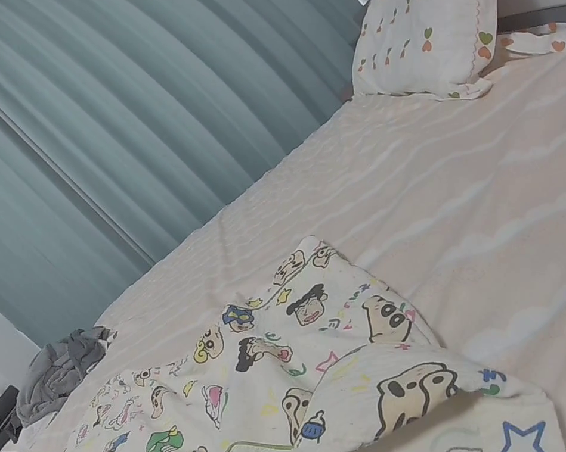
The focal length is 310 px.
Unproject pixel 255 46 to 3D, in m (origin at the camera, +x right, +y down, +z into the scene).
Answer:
(-0.082, -0.821, 1.377)

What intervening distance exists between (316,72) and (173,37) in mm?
668

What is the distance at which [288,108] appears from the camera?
4.765 ft

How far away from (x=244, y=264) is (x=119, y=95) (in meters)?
1.344

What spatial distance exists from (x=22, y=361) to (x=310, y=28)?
10.149ft

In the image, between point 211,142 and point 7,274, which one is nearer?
point 211,142

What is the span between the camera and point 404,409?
0.403 ft

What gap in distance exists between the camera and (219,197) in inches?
62.12

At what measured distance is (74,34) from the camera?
49.78 inches

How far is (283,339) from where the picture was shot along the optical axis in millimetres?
269

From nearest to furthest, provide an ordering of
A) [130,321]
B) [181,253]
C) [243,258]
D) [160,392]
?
1. [160,392]
2. [243,258]
3. [130,321]
4. [181,253]

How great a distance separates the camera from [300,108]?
1453 mm

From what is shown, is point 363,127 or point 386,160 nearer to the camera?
point 386,160

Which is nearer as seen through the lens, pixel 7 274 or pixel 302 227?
pixel 302 227

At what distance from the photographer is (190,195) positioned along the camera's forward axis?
1569mm

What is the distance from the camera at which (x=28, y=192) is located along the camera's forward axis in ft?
4.928

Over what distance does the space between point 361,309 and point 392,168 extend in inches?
10.69

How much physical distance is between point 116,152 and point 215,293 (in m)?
1.334

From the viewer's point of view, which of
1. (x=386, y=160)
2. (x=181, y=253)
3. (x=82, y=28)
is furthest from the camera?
(x=82, y=28)

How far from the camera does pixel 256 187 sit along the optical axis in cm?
114.1

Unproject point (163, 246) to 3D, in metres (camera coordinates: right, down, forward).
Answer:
(-0.668, 0.103, 1.660)

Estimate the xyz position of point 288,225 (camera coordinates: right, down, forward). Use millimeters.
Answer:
(10, -1, 536)

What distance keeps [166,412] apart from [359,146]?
0.565 m
